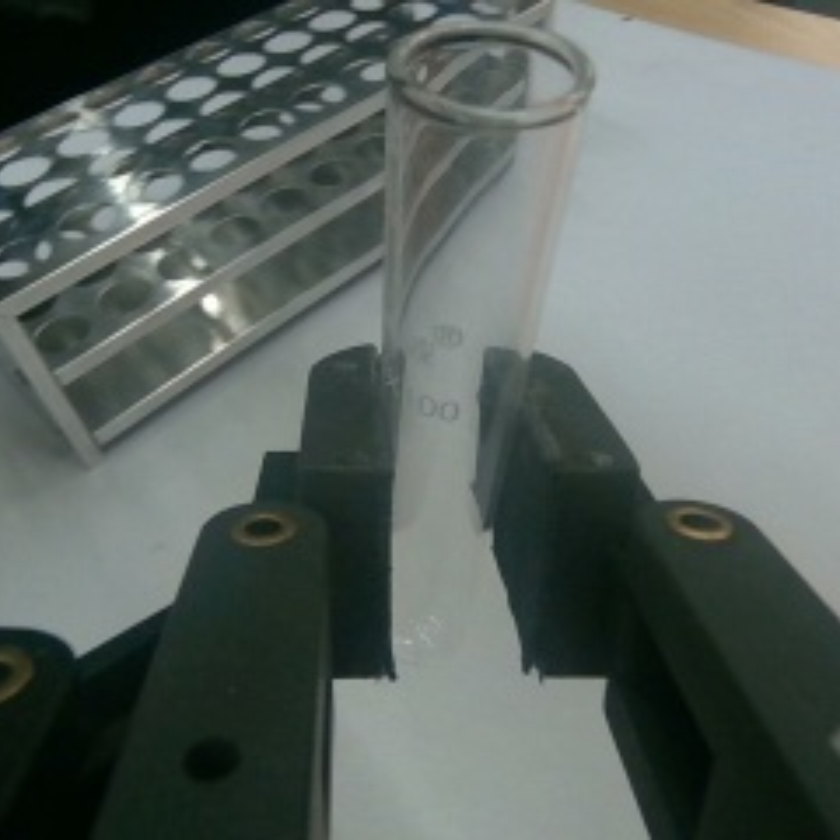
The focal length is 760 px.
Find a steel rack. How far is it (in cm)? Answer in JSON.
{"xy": [166, 211], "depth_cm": 23.2}
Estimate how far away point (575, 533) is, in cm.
7.7
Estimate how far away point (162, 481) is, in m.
0.255
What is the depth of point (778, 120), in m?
0.352
